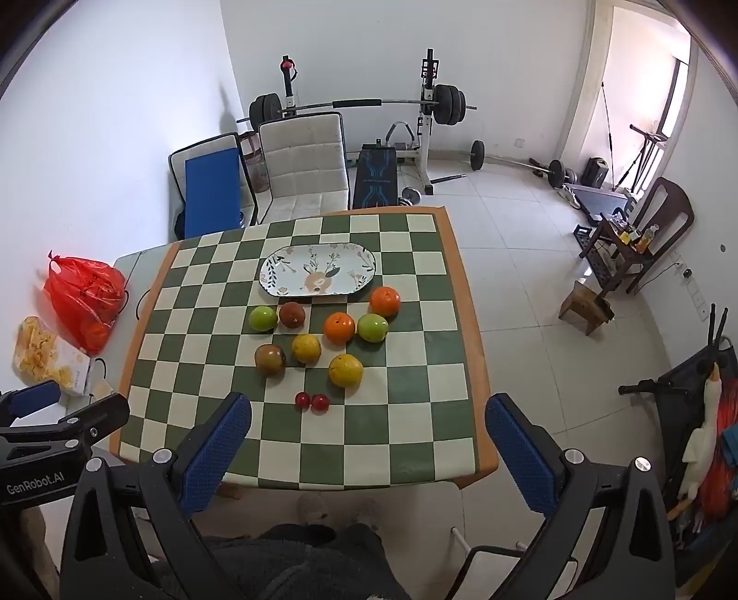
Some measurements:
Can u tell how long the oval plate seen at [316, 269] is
11.0 inches
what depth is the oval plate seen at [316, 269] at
26.5 inches
